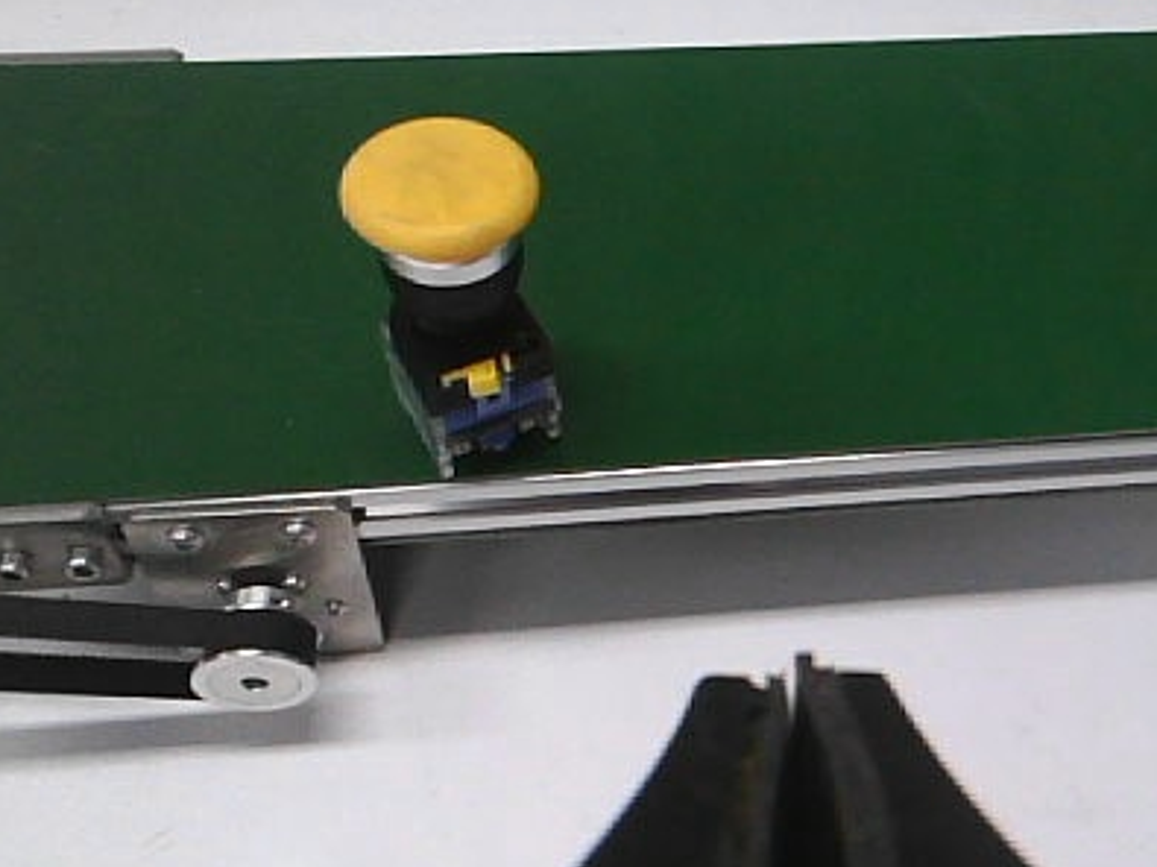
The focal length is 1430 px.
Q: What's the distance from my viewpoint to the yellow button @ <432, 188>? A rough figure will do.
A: 11 in
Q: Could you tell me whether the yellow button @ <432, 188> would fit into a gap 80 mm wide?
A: yes
